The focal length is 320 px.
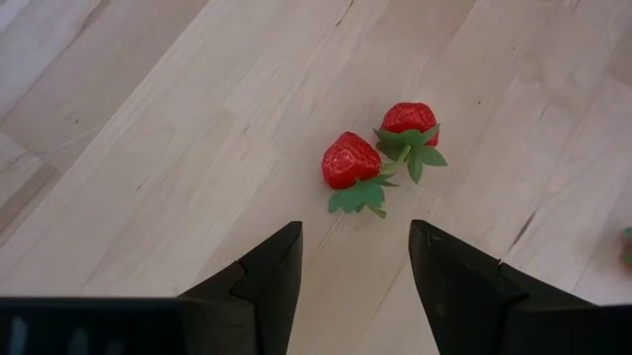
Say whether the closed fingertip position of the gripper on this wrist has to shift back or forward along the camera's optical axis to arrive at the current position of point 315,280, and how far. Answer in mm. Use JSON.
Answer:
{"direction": "forward", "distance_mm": 65}

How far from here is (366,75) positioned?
19.5 centimetres

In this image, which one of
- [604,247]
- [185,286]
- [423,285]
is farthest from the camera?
[604,247]

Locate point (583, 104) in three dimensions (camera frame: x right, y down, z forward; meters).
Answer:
(0.170, -0.050, 0.204)

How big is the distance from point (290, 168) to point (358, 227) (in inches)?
2.01

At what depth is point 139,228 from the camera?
171 mm

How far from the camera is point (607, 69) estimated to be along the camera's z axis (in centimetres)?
20.9

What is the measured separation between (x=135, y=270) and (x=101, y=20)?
0.146 meters

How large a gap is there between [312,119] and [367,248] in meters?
0.080

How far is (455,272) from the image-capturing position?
0.072 meters

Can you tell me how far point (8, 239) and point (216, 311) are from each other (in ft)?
0.633

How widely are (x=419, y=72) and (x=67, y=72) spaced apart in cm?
20.5

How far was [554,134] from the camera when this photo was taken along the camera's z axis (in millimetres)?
199

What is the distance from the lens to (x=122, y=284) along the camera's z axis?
0.166 meters

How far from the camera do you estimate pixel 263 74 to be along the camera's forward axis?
189 mm

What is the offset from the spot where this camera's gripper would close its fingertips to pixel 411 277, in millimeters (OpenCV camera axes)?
(16, 8, -21)

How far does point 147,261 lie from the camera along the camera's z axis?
0.554 feet

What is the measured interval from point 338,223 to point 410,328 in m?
0.070

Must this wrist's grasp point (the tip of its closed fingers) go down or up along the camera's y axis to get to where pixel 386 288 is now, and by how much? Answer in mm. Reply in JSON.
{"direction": "down", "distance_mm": 41}

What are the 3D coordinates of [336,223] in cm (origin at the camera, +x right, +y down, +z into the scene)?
(1.0, 2.4, 18.0)

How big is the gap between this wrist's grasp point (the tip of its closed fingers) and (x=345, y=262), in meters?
0.073

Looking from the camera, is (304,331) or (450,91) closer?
(304,331)

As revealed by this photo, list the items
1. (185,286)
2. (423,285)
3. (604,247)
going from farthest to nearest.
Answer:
(604,247) → (185,286) → (423,285)

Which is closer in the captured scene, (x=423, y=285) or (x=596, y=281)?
(x=423, y=285)

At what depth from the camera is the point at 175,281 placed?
0.169 meters

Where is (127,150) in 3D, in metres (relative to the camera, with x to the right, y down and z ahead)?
(-0.106, -0.017, 0.176)

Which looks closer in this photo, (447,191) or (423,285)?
(423,285)
